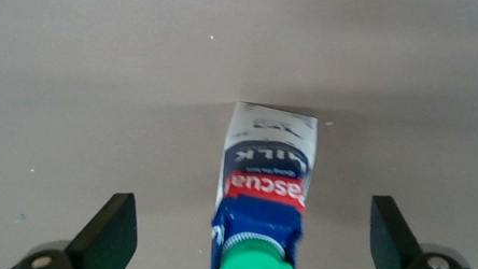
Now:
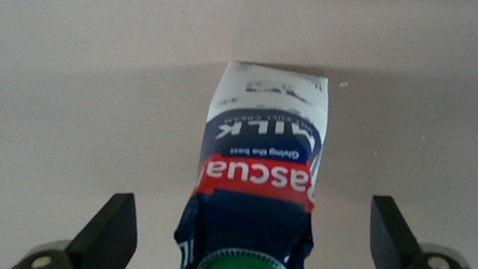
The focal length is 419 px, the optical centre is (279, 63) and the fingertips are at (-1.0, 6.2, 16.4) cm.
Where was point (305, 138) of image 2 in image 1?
[298, 162]
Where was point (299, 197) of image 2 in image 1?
[294, 202]
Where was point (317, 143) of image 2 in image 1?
[307, 167]
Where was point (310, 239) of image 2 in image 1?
[301, 231]
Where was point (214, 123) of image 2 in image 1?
[232, 150]
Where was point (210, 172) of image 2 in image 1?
[234, 182]
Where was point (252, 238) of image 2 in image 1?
[261, 227]
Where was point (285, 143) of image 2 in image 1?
[284, 165]
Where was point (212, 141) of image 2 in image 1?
[232, 163]
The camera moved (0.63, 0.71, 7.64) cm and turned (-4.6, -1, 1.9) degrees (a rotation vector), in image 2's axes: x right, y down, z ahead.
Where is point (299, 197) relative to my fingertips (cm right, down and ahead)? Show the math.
Same point in image 1: (294, 202)
Lens distortion: small
Without the rotation = (294, 202) rotated by (4.6, 1, -1.9) degrees = (305, 165)
Parallax in y = 165 - 197 = -32 px
Pixels from centre = 165 - 63 = 102 px
Depth = (focal length × move down - pixels from centre × move ahead) / parallax = (419 × 0.71 - 102 × 7.64) / (-32) = (297.49 - 779.28) / (-32) = -481.79 / (-32) = 15.1 cm
Right of the camera = (x - centre x) × depth / focal length = (299 - 279) × 15.1 / 419 = 0.7 cm
Down from the camera = (y - centre y) × depth / focal length = (197 - 63) × 15.1 / 419 = 4.8 cm
From the fingertips = (right, down, depth) - fingertips = (0.7, 4.8, 15.1) - (-1.0, 6.2, 16.4) = (1.7, -1.4, -1.3) cm
Between the fingers? maybe
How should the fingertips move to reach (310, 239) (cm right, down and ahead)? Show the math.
Same point in image 1: (301, 231)
Lens distortion: small
Without the rotation = (301, 231) rotated by (4.6, 1, -1.9) degrees = (312, 192)
Parallax in y = 192 - 239 = -47 px
Pixels from centre = 192 - 63 = 129 px
Depth = (focal length × move down - pixels from centre × move ahead) / parallax = (419 × 0.71 - 129 × 7.64) / (-47) = (297.49 - 985.56) / (-47) = -688.07 / (-47) = 14.6 cm
Right of the camera = (x - centre x) × depth / focal length = (310 - 279) × 14.6 / 419 = 1.1 cm
Down from the camera = (y - centre y) × depth / focal length = (239 - 63) × 14.6 / 419 = 6.1 cm
From the fingertips = (right, down, depth) - fingertips = (1.1, 6.1, 14.6) - (-1.0, 6.2, 16.4) = (2.1, -0.1, -1.8) cm
Between the fingers? maybe
